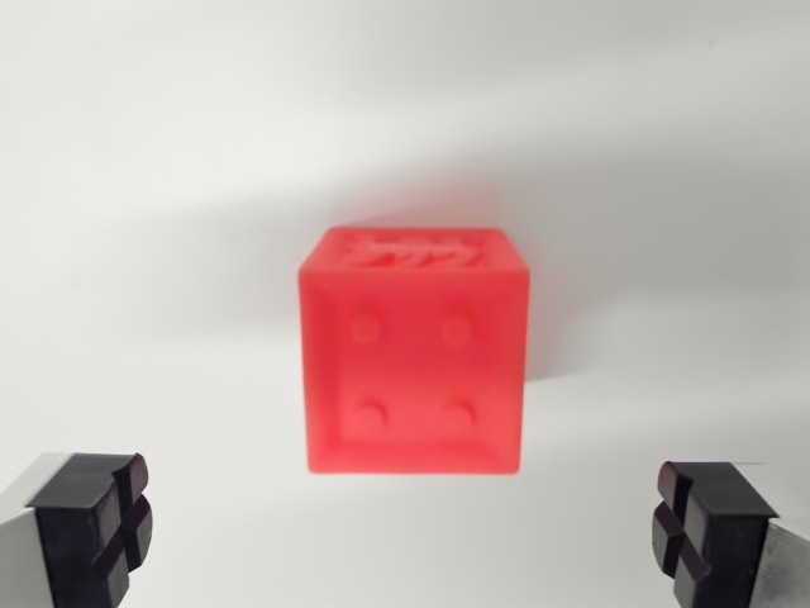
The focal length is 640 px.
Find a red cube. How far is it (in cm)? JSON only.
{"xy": [414, 313], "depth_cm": 14.8}
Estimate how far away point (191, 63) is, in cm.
18.1
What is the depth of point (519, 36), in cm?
17.8
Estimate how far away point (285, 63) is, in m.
0.181
